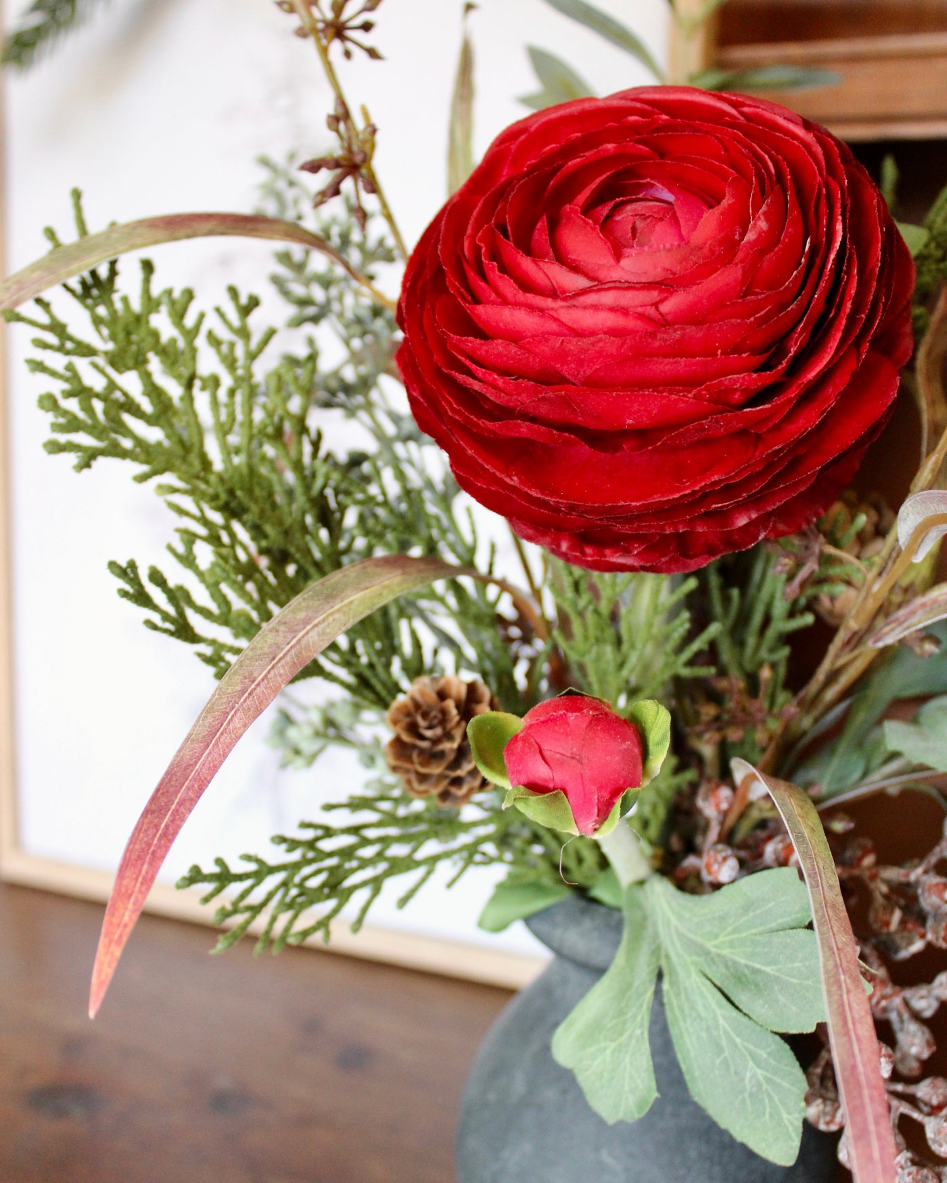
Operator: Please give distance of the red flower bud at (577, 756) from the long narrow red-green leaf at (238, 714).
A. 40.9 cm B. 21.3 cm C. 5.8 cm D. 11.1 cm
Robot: C
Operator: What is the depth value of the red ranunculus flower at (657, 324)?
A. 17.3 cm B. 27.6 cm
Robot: B
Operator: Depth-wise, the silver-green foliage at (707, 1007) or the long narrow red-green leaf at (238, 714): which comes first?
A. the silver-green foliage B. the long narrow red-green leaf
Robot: B
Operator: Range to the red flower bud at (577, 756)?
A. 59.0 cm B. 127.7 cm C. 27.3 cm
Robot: C
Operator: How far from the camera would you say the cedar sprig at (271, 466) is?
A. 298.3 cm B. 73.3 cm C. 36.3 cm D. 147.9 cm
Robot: C
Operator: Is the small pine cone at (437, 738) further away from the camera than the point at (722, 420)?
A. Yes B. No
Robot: A
